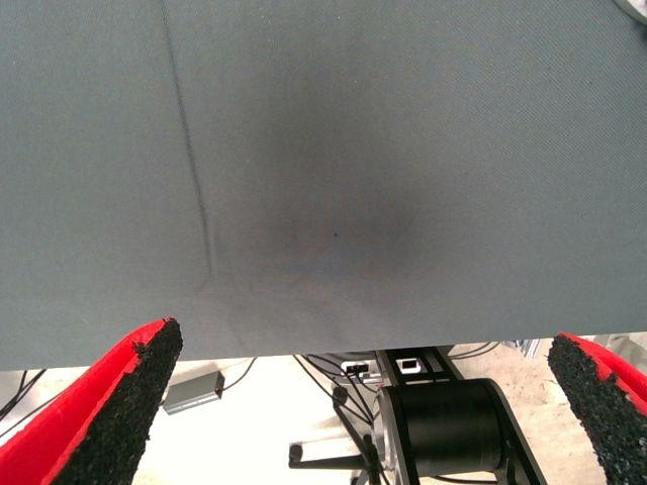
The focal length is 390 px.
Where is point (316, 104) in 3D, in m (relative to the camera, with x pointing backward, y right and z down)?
(-0.181, -0.006, -0.066)

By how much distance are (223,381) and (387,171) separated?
1.345 meters

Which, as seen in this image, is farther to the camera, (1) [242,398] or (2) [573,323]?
(1) [242,398]

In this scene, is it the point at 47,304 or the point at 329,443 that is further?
the point at 329,443

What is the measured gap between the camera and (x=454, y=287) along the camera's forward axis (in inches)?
9.35

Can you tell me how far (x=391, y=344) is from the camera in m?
0.254

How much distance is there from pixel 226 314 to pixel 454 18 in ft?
0.629

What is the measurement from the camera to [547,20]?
173 mm

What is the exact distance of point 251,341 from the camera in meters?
0.244

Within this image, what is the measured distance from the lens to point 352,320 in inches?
9.56

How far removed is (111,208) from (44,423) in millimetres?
157

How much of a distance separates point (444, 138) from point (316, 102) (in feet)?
0.215

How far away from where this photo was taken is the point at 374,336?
0.250 metres

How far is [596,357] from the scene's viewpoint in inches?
3.23

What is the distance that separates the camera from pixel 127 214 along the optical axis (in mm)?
198

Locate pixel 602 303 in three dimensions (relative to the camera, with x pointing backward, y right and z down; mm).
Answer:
(-253, 176, 37)

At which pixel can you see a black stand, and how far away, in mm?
(445, 424), 513 mm
